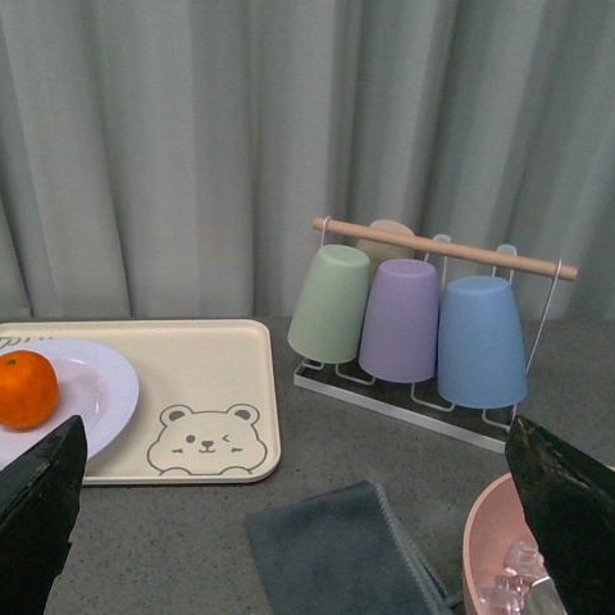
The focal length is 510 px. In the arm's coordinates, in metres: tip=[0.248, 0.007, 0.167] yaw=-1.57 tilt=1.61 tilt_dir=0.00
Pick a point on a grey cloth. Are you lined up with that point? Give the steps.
Grey cloth: at (333, 554)
Going straight down, the gripper lands: below the image
Offset right in the image ≈ 0.053 m
Offset up in the image ≈ 0.184 m
Image right, in the arm's axes = (cos(yaw), sin(yaw)) = (cos(-1.57), sin(-1.57)) = (0.001, -1.000)
Image up, in the arm's axes = (-sin(yaw), cos(yaw)) = (1.000, 0.001)
Move = offset right · image right + offset up · image up = 0.053 · (0.001, -1.000) + 0.184 · (1.000, 0.001) = (0.184, -0.053) m
New position = tip + move = (0.248, 0.007) + (0.184, -0.053) = (0.432, -0.046) m
Length of the move = √(0.184² + (-0.053)²) = 0.191 m
Lined up (within 0.02 m)? 0.191 ≥ 0.02, so no
